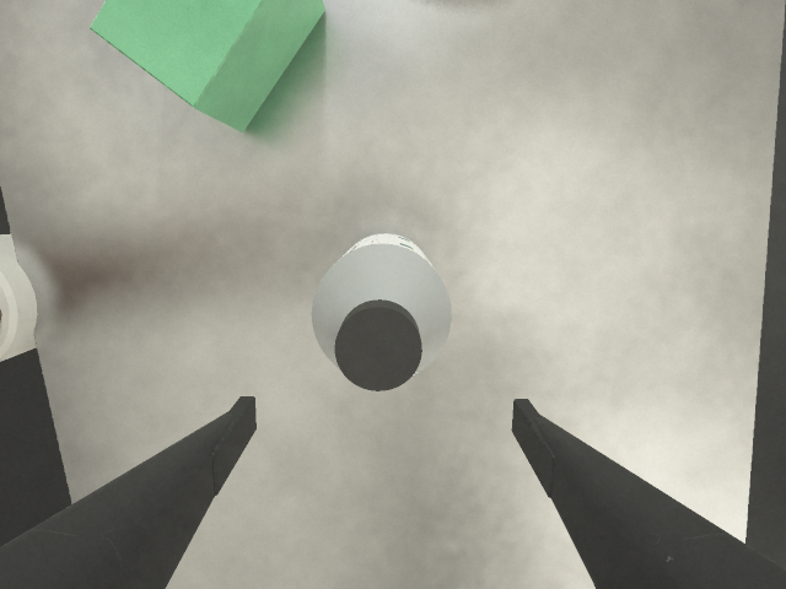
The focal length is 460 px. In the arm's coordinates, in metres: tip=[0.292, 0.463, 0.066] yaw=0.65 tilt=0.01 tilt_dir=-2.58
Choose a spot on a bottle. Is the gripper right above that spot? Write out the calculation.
Bottle: at (381, 327)
Where the gripper would land: (386, 371)
Error right in the image ~ -0.001 m
Error up in the image ~ 0.023 m
Image right, in the arm's axes = (cos(yaw), sin(yaw)) = (cos(0.65), sin(0.65)) = (0.796, 0.605)
Image up, in the arm's axes = (-sin(yaw), cos(yaw)) = (-0.605, 0.796)
Move = error right * image right + error up * image up = -0.001 * (0.796, 0.605) + 0.023 * (-0.605, 0.796) = (-0.015, 0.018) m
Target = tip + move = (0.292, 0.463) + (-0.015, 0.018) = (0.277, 0.481) m
Length of the move = sqrt((-0.015)**2 + 0.018**2) = 0.023 m
Lined up (within 0.02 m)? 0.023 >= 0.02, so no
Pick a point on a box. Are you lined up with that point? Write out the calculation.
Box: at (211, 47)
Where the gripper would land: (386, 371)
Error right in the image ~ -0.085 m
Error up in the image ~ 0.138 m
Image right, in the arm's axes = (cos(yaw), sin(yaw)) = (cos(0.65), sin(0.65)) = (0.796, 0.605)
Image up, in the arm's axes = (-sin(yaw), cos(yaw)) = (-0.605, 0.796)
Move = error right * image right + error up * image up = -0.085 * (0.796, 0.605) + 0.138 * (-0.605, 0.796) = (-0.151, 0.058) m
Target = tip + move = (0.292, 0.463) + (-0.151, 0.058) = (0.141, 0.521) m
Length of the move = sqrt((-0.151)**2 + 0.058**2) = 0.162 m
Lined up (within 0.02 m)? 0.162 >= 0.02, so no
